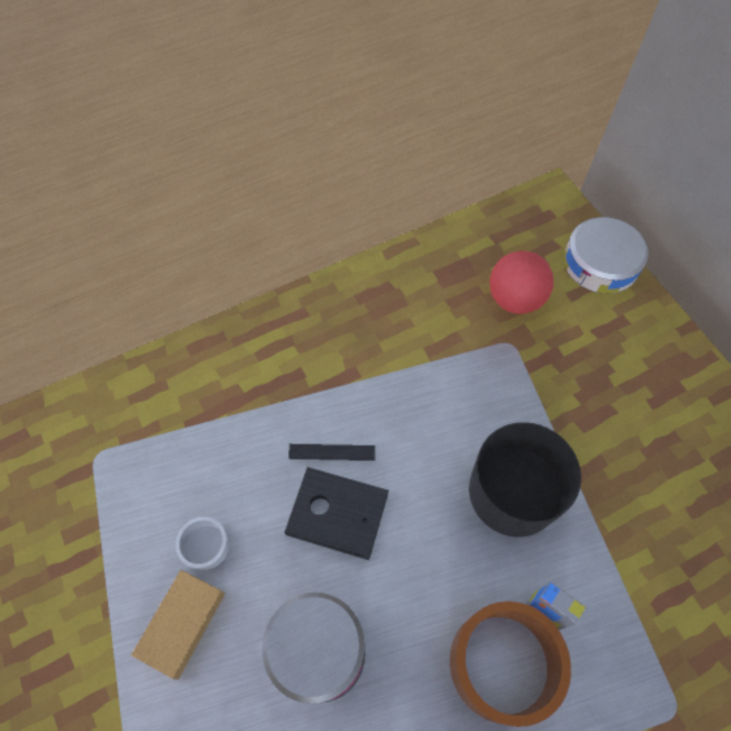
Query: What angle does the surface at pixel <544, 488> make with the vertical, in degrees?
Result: 90
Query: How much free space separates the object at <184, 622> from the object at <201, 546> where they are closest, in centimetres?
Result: 0.5
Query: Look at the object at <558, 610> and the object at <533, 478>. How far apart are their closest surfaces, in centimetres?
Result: 4.8
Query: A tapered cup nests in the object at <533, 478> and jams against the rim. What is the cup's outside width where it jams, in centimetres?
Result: 8.9
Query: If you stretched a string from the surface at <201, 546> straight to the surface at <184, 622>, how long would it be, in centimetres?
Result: 6.8
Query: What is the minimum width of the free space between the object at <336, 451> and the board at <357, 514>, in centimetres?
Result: 1.1
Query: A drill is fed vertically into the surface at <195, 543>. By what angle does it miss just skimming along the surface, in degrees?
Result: 89
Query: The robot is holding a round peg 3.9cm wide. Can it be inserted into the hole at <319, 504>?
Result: no
